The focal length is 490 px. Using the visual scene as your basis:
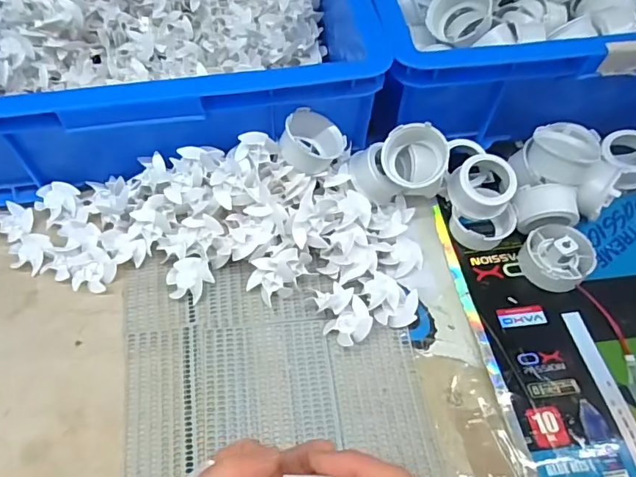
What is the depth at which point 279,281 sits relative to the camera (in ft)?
1.329

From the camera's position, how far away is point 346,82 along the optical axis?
39.5cm

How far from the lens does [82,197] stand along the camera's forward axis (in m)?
0.448

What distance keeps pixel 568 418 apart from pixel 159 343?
311mm

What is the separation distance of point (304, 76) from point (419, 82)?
0.097m

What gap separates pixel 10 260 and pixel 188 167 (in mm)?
179

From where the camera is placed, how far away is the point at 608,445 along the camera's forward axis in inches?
13.94

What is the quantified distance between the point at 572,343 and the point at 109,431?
1.181 ft

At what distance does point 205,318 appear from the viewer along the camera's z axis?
0.399m

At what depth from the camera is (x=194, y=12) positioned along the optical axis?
0.555 m

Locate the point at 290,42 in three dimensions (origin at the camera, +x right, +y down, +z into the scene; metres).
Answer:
(-0.029, -0.205, 0.516)

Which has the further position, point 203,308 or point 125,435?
point 203,308

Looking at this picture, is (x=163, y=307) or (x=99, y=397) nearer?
(x=99, y=397)

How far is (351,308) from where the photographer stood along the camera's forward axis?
39.4cm

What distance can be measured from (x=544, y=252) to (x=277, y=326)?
23.3cm

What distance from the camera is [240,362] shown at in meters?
0.381

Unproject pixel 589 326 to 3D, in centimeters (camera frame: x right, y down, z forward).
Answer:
(21.7, 7.1, 40.9)

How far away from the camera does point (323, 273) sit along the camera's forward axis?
422 millimetres

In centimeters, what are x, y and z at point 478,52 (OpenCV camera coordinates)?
(13.5, -15.7, 42.6)

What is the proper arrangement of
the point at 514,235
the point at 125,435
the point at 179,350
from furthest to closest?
the point at 514,235 → the point at 179,350 → the point at 125,435

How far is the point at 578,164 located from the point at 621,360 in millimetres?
156

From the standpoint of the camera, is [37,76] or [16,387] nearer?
[16,387]

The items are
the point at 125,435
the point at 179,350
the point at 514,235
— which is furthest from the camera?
the point at 514,235
